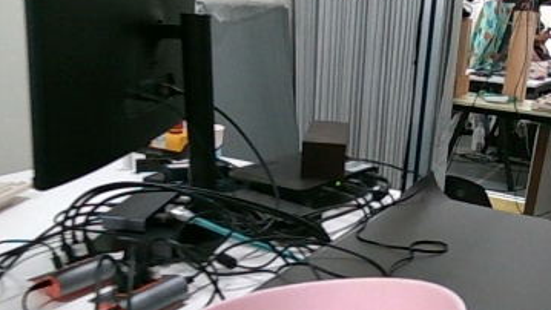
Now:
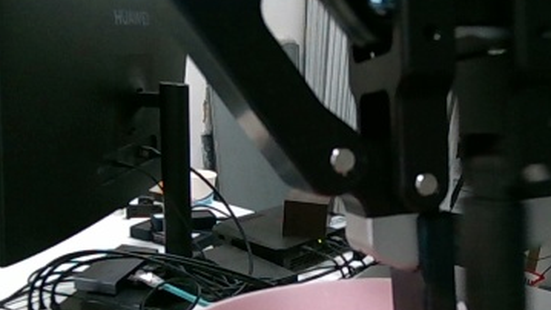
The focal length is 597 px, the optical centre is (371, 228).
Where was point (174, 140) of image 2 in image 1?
[197, 72]
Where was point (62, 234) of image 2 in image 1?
[96, 162]
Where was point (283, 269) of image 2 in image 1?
[306, 208]
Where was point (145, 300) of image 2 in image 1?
[176, 235]
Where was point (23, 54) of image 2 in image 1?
out of view
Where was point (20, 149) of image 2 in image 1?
[56, 67]
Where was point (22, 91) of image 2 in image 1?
[56, 5]
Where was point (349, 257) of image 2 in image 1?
[368, 197]
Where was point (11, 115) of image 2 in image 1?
[47, 30]
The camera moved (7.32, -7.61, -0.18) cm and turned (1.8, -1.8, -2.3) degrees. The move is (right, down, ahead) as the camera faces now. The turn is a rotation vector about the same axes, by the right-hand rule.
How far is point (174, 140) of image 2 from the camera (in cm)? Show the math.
Match in image 1: (197, 72)
Lens distortion: small
Corrected for the turn = (197, 72) rotated by (-1.8, 1.8, 2.3) degrees = (224, 87)
Parallax in y = 87 − 140 = -53 px
Pixels from centre = 87 − 228 = -141 px
Depth = (focal length × move down − pixels from centre × move ahead) / parallax = (597 × (-7.61) − (-141) × (-0.18)) / (-53) = (-4543.17 − 25.38) / (-53) = -4568.55 / (-53) = 86.2 cm
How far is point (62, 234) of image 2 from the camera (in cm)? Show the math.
Match in image 1: (96, 162)
Lens distortion: small
Corrected for the turn = (96, 162) rotated by (-1.8, 1.8, 2.3) degrees = (122, 171)
Parallax in y = 171 − 234 = -63 px
Pixels from centre = 171 − 228 = -57 px
Depth = (focal length × move down − pixels from centre × move ahead) / parallax = (597 × (-7.61) − (-57) × (-0.18)) / (-63) = (-4543.17 − 10.26) / (-63) = -4553.43 / (-63) = 72.3 cm
